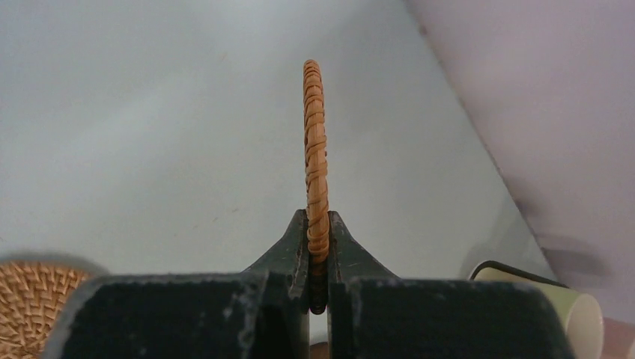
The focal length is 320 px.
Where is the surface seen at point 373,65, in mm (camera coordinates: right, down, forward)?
(54, -117, 326)

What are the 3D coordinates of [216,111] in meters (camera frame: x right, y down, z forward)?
(-0.079, -0.054, 0.247)

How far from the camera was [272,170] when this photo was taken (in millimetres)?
269

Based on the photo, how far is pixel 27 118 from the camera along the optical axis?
0.191m

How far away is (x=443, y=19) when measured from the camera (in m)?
0.350

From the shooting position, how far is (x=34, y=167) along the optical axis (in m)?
0.192

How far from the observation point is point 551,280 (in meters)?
0.476

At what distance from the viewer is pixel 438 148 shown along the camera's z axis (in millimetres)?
371

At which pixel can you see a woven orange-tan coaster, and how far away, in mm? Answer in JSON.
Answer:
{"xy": [315, 149], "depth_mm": 93}

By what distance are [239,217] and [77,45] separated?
0.156 metres

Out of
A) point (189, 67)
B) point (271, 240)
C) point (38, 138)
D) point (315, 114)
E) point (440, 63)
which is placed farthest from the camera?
point (440, 63)

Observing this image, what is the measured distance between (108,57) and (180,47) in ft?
0.155

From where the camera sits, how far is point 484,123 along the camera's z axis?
0.409 m

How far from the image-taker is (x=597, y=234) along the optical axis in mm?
419

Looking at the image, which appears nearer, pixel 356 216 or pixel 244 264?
pixel 244 264

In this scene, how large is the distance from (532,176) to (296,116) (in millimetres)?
334

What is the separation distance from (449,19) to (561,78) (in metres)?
0.127

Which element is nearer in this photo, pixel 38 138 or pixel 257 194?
pixel 38 138
